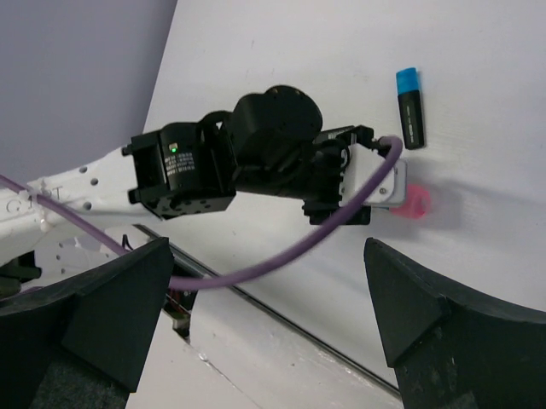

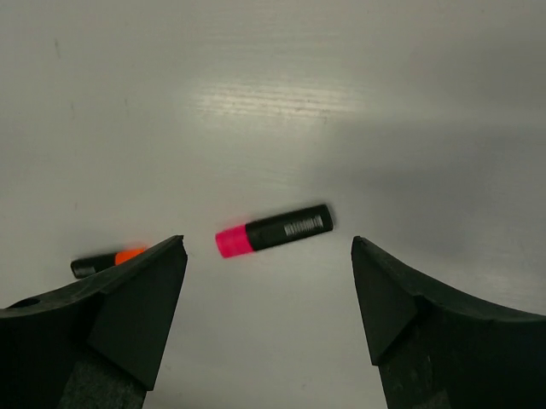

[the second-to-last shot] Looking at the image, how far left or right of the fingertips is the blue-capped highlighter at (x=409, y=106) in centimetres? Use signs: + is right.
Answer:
17.0
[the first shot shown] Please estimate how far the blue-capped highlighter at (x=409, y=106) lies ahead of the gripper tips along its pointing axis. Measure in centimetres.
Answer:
29.1
